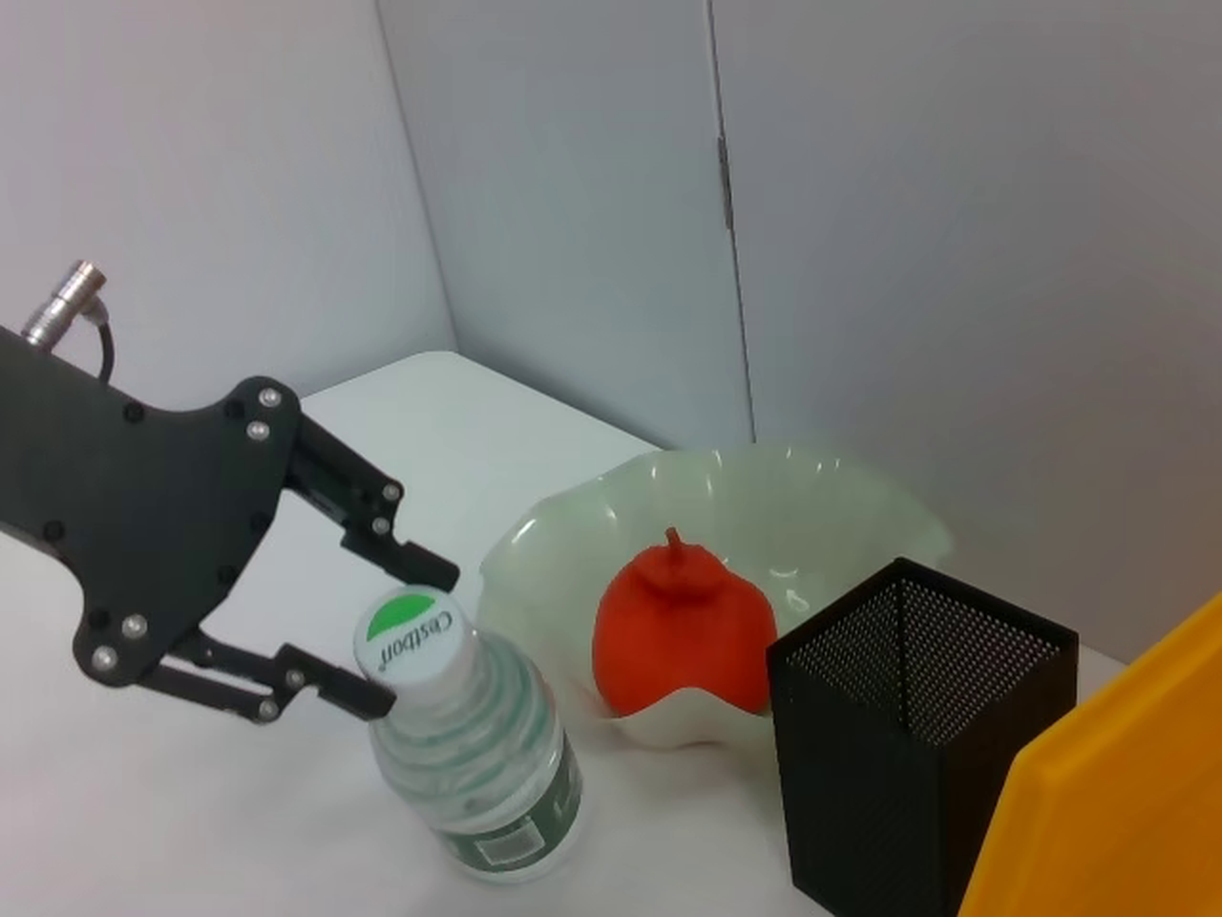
Q: width of the bottle (cm)? No need to be exact.
A: Roughly 7 cm.
Q: Which one's further back, the bottle or the orange?
A: The orange.
Q: What's the camera's distance to the pale green fruit plate (cm)? No need to be exact.
A: Roughly 58 cm.
